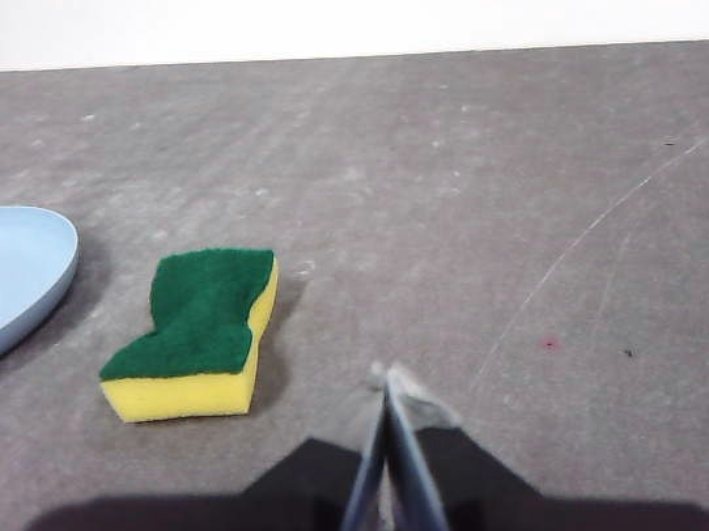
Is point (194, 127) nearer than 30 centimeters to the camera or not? No
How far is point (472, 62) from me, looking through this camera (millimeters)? The depth is 707 millimeters.
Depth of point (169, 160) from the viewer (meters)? The camera is 0.565 meters from point (169, 160).
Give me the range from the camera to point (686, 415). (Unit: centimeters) The depth is 25.3 centimeters.
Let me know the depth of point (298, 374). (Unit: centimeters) Estimated at 30.6 centimeters.
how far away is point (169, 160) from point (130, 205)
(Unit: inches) It's about 3.4 inches.
